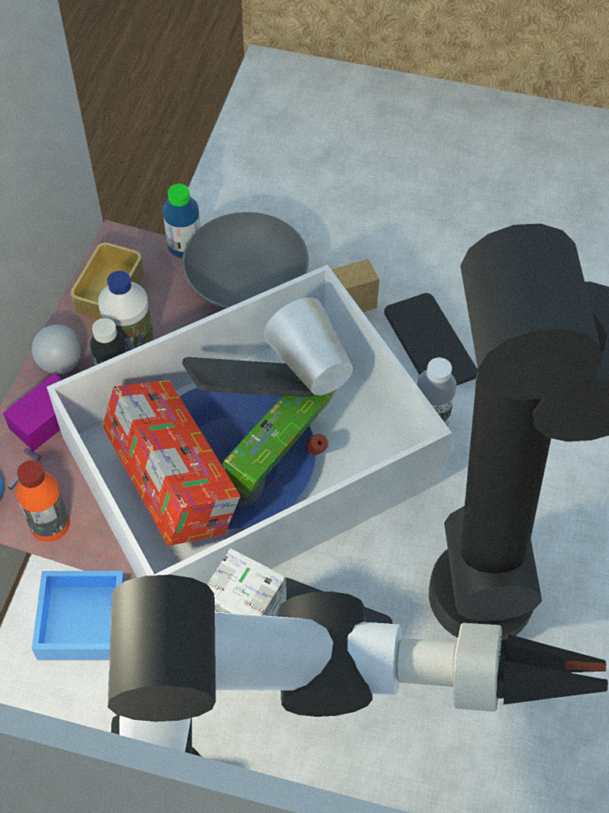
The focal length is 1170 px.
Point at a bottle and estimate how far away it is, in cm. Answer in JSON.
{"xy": [41, 502], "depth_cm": 138.6}
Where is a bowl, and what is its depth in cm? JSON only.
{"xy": [243, 257], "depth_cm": 171.1}
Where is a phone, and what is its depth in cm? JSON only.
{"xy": [429, 336], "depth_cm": 163.3}
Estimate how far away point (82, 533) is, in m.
1.47
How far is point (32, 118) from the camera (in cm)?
203.0
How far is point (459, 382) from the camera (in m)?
1.59
